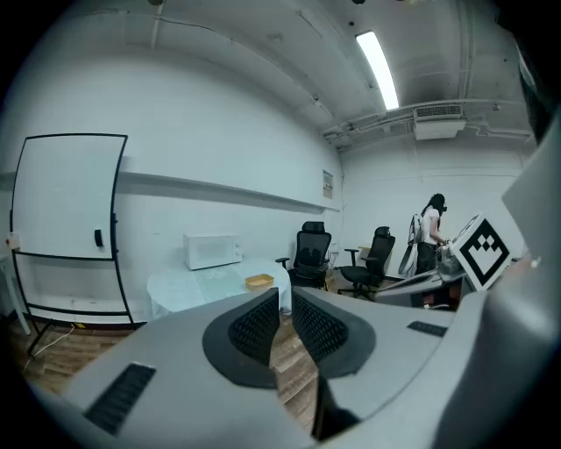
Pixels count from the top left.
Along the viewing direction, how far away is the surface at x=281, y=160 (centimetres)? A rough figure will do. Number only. 175
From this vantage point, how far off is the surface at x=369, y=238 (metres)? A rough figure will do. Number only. 2.54
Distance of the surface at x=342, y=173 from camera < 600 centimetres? Yes
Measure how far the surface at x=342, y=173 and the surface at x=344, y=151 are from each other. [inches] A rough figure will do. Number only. 24
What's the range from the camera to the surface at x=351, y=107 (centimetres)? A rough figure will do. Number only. 171
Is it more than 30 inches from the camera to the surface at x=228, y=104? Yes
